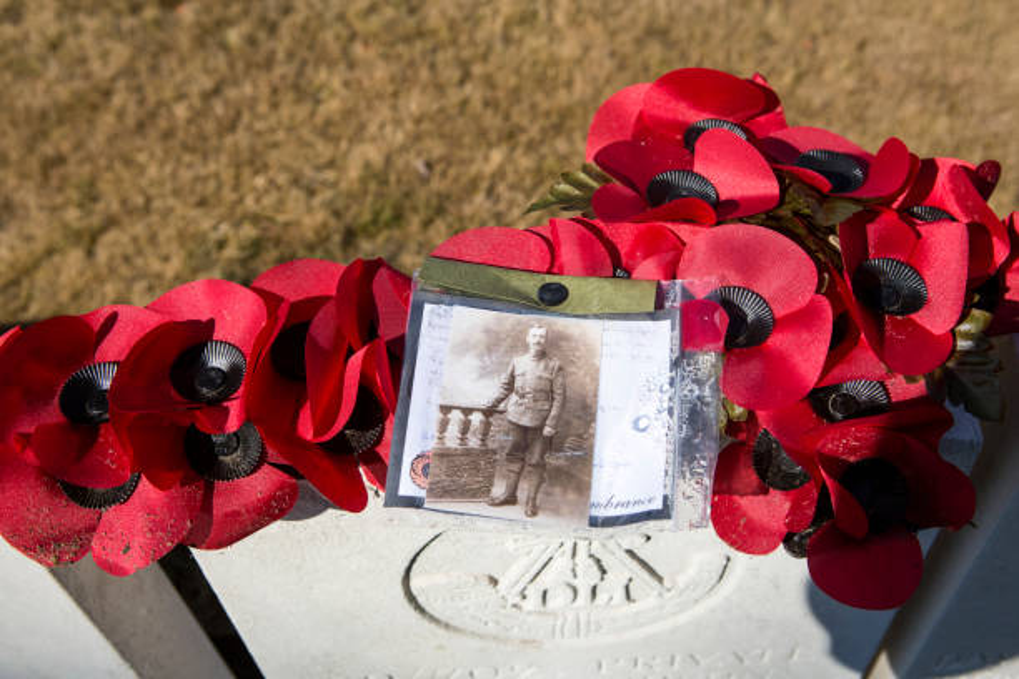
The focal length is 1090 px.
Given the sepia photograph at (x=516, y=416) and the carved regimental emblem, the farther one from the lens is the carved regimental emblem.
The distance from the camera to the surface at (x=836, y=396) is 0.531 m.
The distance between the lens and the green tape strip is 0.523 m.
